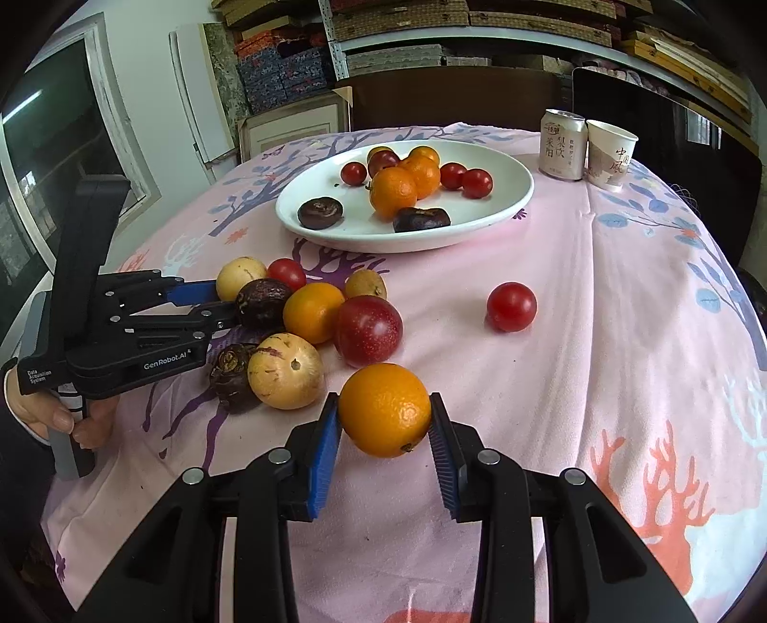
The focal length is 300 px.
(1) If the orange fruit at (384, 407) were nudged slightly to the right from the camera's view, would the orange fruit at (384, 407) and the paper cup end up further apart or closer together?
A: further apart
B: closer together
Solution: B: closer together
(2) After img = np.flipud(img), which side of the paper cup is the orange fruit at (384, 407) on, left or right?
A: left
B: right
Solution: A: left
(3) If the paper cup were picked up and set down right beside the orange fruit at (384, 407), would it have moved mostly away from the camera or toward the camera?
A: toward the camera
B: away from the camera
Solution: A: toward the camera
